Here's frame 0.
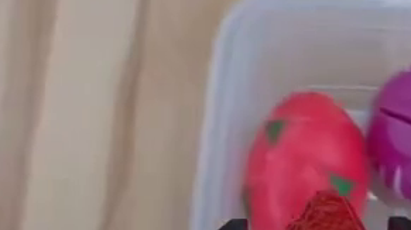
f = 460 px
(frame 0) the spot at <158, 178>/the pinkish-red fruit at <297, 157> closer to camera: pinkish-red fruit at <297, 157>
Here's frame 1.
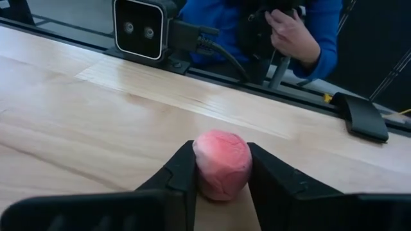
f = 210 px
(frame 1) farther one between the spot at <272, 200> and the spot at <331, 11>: spot at <331, 11>
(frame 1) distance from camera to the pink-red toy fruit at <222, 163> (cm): 8.4
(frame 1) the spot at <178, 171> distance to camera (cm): 7.3
